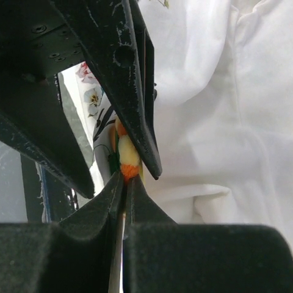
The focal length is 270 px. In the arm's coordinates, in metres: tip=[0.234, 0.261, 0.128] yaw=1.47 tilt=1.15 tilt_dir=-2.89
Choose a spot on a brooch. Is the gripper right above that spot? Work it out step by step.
Brooch: pixel (129, 160)
Where the gripper would land: (204, 181)
Error right in the picture ≈ 0.008 m (as if seen from straight overhead; perspective puts the point's pixel left of the landing spot)
Error up in the picture ≈ 0.010 m
Picture right, in the arm's axes = (cos(yaw), sin(yaw)) = (cos(1.47), sin(1.47)) = (0.101, 0.995)
Picture up, in the arm's axes = (-sin(yaw), cos(yaw)) = (-0.995, 0.101)
Move = error right · picture right + error up · picture up = 0.008 · (0.101, 0.995) + 0.010 · (-0.995, 0.101) = (-0.009, 0.009) m
Goal = tip + move = (0.234, 0.261) + (-0.009, 0.009) = (0.225, 0.270) m
Length of the move = √((-0.009)² + 0.009²) = 0.013 m
Lined up (within 0.02 m)? 0.013 < 0.02, so yes
